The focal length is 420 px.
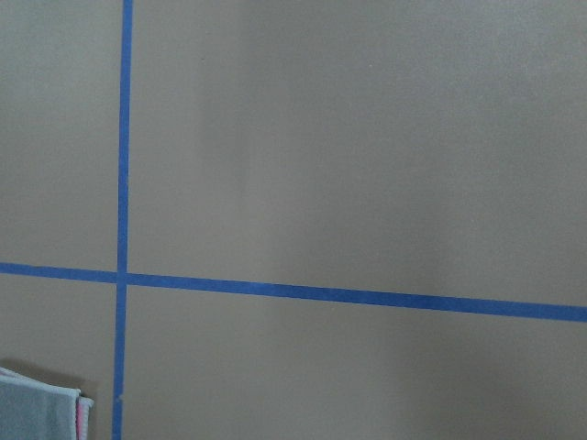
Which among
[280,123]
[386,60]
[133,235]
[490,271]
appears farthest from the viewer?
[133,235]

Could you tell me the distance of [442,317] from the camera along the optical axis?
30.0cm

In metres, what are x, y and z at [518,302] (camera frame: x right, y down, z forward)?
(0.153, 0.057, 0.287)

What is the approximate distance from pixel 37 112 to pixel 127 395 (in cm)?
27.4

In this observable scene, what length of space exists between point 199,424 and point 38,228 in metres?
0.23

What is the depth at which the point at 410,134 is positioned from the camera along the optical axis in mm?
308

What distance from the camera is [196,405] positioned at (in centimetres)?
34.9

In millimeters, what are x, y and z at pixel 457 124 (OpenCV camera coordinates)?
(115, -67, 299)

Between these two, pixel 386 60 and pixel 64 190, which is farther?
pixel 64 190

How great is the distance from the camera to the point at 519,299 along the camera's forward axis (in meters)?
0.29

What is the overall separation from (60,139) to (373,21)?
29.5 cm

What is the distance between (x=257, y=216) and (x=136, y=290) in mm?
128

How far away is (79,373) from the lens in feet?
1.25

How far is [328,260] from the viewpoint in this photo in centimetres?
32.2

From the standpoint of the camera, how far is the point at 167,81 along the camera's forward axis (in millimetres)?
361

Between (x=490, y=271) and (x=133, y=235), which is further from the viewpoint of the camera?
(x=133, y=235)

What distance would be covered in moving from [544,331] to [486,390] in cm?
5.6

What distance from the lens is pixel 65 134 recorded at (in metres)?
0.39

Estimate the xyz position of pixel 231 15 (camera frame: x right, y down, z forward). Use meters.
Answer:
(-0.051, -0.167, 0.346)

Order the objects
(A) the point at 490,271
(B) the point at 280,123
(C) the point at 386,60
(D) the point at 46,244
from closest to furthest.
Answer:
(A) the point at 490,271 < (C) the point at 386,60 < (B) the point at 280,123 < (D) the point at 46,244

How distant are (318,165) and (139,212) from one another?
16.2 centimetres

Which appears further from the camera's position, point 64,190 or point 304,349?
point 64,190

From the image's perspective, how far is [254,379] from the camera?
33.7 cm
